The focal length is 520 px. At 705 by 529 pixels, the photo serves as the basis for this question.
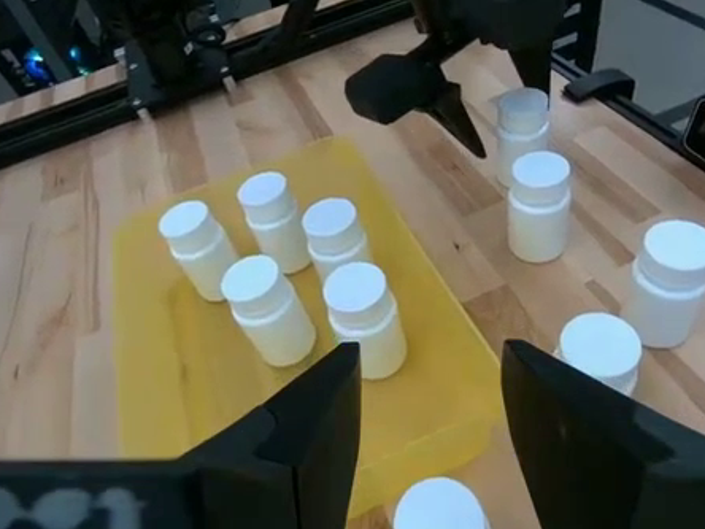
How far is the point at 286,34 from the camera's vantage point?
64.8cm

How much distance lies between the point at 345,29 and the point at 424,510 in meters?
0.605

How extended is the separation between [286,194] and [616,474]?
320 millimetres

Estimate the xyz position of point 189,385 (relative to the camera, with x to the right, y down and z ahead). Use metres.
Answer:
(-0.109, 0.082, 0.354)

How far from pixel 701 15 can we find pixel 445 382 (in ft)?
8.548

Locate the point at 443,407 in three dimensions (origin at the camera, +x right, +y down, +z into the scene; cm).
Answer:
(5.4, 8.4, 29.9)

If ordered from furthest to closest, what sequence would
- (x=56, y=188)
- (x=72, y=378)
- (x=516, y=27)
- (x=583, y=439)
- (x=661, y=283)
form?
(x=56, y=188), (x=72, y=378), (x=516, y=27), (x=661, y=283), (x=583, y=439)

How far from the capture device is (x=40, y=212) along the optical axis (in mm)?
546

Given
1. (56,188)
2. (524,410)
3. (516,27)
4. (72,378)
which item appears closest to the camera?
(524,410)

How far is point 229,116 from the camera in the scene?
23.38 inches

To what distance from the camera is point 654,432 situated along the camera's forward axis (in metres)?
0.062

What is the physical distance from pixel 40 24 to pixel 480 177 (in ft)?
6.193

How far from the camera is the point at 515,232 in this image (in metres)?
0.345

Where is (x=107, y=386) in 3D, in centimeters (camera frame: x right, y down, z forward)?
(-17.1, 8.6, 37.0)

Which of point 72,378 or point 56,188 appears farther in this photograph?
point 56,188

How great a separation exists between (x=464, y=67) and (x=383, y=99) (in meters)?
0.284

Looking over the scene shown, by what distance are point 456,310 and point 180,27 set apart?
1.682 feet

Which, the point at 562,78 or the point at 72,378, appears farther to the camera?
the point at 562,78

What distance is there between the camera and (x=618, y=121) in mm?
437

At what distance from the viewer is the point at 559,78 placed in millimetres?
500

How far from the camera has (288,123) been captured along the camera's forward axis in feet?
1.832

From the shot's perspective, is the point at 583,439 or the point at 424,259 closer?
the point at 583,439

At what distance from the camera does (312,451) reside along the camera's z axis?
0.066 metres
